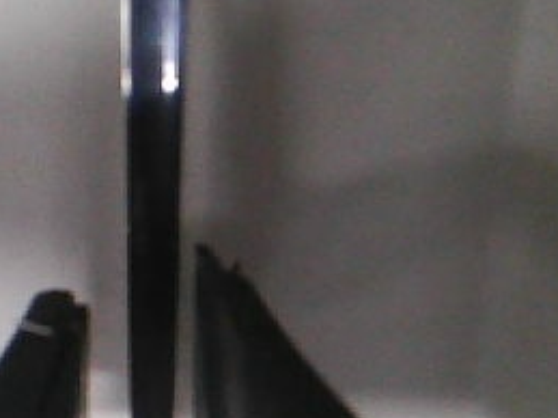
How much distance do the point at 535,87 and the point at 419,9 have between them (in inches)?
0.62

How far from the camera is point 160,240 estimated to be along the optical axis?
0.422ft

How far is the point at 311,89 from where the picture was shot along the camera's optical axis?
0.409ft

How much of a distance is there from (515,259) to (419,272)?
11 mm

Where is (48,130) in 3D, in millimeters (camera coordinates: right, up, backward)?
(-27, 9, -125)

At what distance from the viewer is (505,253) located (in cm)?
13.4

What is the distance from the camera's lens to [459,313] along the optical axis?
0.137 m

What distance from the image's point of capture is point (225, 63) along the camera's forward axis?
123 mm

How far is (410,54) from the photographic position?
123mm

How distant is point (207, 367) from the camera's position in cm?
10.9

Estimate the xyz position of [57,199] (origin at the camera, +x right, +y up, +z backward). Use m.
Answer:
(-0.027, 0.001, -0.128)

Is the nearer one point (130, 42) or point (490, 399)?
point (130, 42)

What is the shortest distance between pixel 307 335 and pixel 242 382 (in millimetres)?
44

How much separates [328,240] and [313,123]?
15mm

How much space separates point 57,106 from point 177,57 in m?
0.016

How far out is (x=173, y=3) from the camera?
11.7 cm

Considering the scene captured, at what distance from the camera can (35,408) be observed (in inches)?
3.45

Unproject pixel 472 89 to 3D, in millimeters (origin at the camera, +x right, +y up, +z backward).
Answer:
(22, 14, -125)
